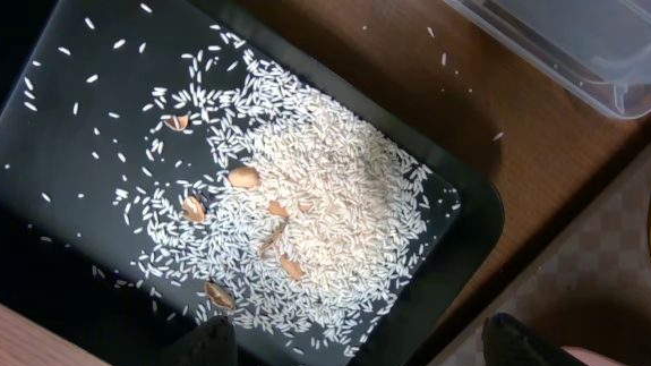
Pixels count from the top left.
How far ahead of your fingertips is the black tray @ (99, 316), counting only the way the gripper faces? Around 8.4 cm forward.
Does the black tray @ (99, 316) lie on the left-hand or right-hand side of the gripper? Should be left.
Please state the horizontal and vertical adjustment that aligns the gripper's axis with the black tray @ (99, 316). Move 14.4 cm left and 7.4 cm down.
